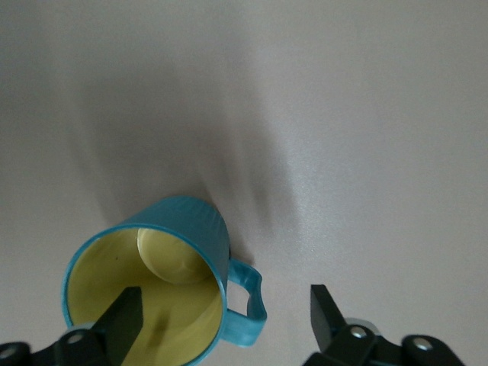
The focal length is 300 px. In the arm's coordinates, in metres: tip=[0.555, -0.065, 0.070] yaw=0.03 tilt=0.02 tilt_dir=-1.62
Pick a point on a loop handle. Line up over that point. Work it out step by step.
Loop handle: pixel (252, 301)
Where the gripper would land: (226, 291)
Error right in the image ≈ 0.014 m
Error up in the image ≈ -0.020 m
Image right, in the arm's axes = (cos(yaw), sin(yaw)) = (cos(0.03), sin(0.03)) = (1.000, 0.030)
Image up, in the arm's axes = (-sin(yaw), cos(yaw)) = (-0.030, 1.000)
Move = error right * image right + error up * image up = 0.014 * (1.000, 0.030) + (-0.020) * (-0.030, 1.000) = (0.015, -0.020) m
Target = tip + move = (0.555, -0.065) + (0.015, -0.020) = (0.570, -0.085) m
Length of the move = sqrt(0.015^2 + (-0.020)^2) = 0.025 m
Lined up already (within 0.02 m)? 0.025 >= 0.02, so no
